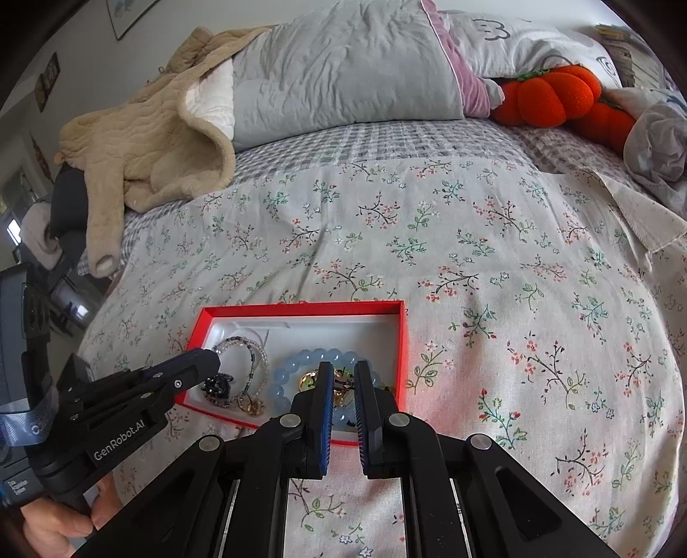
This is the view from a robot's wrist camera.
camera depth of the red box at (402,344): 15.1 cm
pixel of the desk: Desk not visible
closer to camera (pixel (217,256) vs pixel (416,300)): Pixel (416,300)
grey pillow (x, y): (343,73)
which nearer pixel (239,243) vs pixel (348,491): Pixel (348,491)
